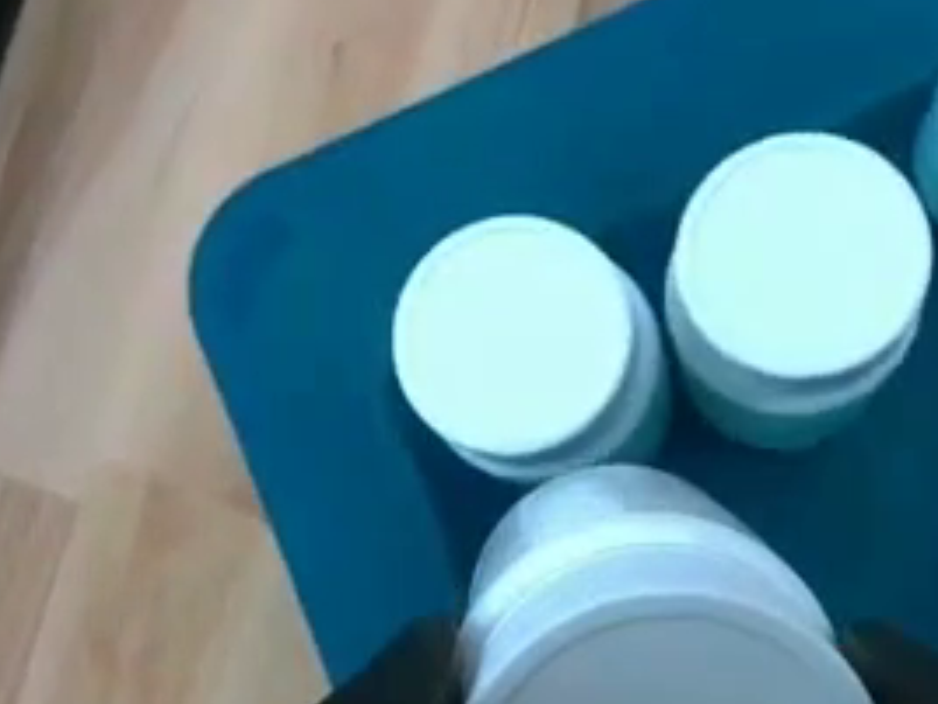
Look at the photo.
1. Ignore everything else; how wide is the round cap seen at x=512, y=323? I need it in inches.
1.4 inches
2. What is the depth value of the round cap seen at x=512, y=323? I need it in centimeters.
16.5 centimeters
